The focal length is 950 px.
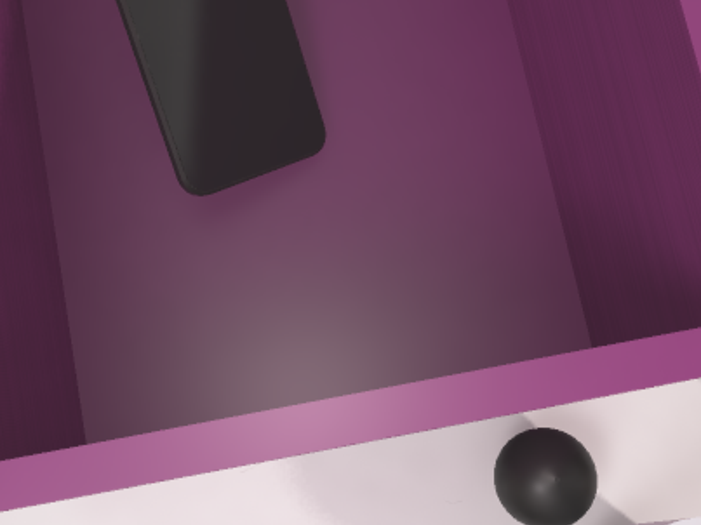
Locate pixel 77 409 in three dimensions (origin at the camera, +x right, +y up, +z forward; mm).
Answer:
(-122, -66, 418)

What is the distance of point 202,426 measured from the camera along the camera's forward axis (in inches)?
10.30

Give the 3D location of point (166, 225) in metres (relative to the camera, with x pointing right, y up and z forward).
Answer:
(-0.087, 0.018, 0.443)

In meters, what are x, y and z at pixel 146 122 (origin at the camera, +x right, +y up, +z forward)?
(-0.098, 0.067, 0.453)

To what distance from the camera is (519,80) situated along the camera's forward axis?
0.463m

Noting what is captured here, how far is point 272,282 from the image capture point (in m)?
0.439

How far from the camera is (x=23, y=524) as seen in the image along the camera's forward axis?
41.7cm

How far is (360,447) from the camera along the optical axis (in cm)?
42.9

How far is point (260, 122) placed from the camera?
42.9 cm

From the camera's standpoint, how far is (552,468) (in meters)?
0.388

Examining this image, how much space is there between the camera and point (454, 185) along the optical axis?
451 mm

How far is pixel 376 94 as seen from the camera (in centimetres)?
45.9
